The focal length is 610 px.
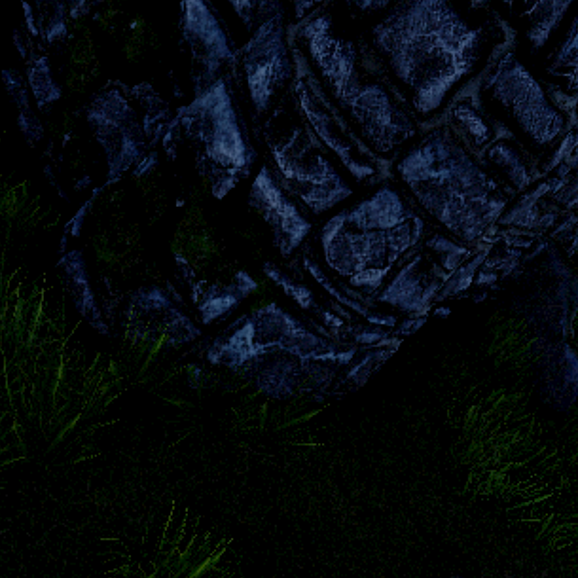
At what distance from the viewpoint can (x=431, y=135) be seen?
4.30 meters

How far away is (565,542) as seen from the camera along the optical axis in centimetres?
557

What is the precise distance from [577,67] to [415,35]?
112 cm

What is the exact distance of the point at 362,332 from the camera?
4.90 meters

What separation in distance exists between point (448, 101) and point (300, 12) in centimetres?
127

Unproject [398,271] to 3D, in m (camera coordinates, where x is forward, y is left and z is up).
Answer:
(4.72, -0.87, 0.10)

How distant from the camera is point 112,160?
5.92m

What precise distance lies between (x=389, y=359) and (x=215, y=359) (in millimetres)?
2083

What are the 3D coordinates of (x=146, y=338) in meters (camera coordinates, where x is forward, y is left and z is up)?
(4.88, 1.04, -0.43)

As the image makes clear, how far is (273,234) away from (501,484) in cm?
314

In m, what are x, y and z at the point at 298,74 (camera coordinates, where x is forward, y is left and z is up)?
(4.60, -0.12, 1.40)

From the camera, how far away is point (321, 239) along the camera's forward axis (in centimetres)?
454

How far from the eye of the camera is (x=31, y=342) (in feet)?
14.8

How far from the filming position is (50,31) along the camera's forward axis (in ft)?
21.9

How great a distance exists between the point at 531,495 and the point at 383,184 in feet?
10.9

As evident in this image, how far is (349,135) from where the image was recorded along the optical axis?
4.42 m

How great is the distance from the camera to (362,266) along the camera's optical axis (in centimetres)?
460

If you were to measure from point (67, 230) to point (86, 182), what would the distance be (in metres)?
0.60
